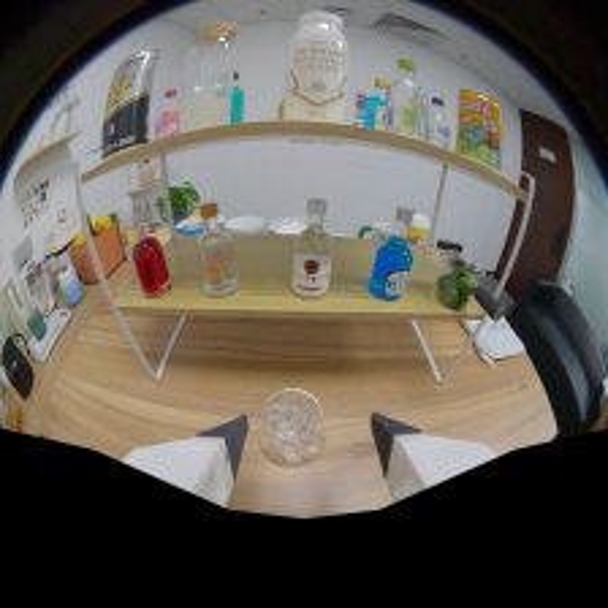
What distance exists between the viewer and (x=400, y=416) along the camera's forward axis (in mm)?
301

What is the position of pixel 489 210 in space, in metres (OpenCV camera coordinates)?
(2.054, -1.056, 1.831)

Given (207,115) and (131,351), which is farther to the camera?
(131,351)

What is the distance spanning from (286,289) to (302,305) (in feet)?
0.108

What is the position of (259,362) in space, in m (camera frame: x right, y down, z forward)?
(-0.073, 0.092, 0.374)

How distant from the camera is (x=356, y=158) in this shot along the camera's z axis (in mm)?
1658

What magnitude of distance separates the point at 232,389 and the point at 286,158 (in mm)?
1875

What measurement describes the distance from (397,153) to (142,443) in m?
2.275

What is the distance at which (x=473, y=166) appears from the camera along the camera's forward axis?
0.444 feet

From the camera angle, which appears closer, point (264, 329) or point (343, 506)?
point (343, 506)

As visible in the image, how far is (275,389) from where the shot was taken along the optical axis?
33.6cm

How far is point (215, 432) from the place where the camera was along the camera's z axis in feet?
0.314

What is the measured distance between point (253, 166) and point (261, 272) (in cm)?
182.9

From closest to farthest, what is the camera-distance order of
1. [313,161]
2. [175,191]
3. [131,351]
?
[131,351], [175,191], [313,161]

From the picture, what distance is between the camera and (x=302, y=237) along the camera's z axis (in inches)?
8.44

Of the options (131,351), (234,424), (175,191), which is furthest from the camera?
(175,191)

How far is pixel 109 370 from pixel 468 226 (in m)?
2.876

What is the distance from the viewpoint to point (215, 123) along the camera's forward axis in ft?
0.463

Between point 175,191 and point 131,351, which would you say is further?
point 175,191

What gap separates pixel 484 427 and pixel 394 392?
7.34 inches

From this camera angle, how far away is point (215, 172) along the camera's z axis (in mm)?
1693

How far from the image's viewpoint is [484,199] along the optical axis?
1.763m

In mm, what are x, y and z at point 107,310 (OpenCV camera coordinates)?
(-501, 13, 446)
